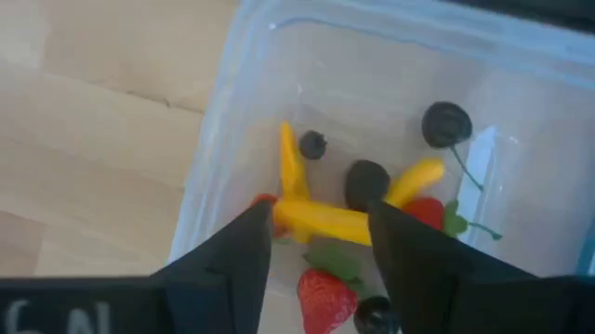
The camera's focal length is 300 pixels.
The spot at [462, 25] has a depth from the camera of 0.17 metres.
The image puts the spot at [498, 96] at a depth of 0.17 metres.
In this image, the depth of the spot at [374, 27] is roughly 0.18 metres.
